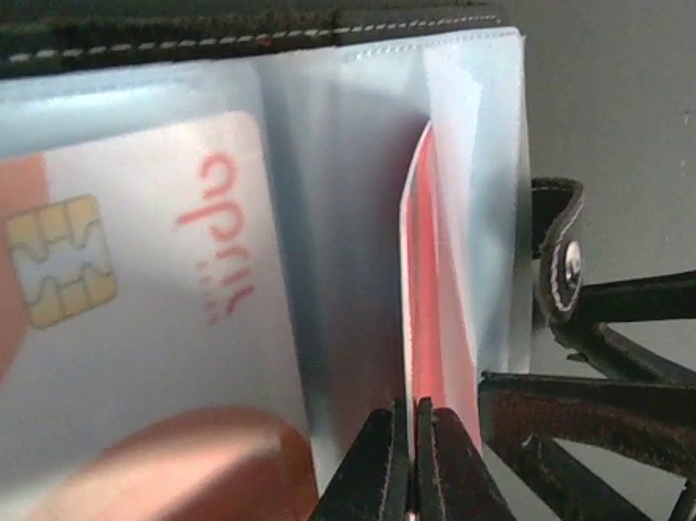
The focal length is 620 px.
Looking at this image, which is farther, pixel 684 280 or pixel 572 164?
pixel 572 164

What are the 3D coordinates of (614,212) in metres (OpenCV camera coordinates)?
(0.097, -0.017, 0.216)

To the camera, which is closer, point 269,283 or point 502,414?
point 269,283

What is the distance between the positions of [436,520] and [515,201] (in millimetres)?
97

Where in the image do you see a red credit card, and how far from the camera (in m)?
[436,267], 0.119 m

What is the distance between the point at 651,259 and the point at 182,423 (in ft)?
0.777

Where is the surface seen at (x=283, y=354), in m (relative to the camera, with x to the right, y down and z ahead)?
(-0.009, 0.014, 0.095)

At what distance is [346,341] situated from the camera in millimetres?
105

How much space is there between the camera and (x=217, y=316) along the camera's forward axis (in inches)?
3.32

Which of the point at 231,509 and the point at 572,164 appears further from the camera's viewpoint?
the point at 572,164

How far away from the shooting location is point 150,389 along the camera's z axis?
79 mm

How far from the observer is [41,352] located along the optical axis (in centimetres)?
6.8

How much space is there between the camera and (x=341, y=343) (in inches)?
4.08

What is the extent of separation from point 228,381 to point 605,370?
0.401 ft

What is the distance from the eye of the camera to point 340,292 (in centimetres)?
10.1

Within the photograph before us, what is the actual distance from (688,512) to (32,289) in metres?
0.464

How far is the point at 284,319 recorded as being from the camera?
94mm

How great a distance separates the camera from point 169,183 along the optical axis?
0.249ft

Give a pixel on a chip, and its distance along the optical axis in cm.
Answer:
(74, 302), 7.0 cm
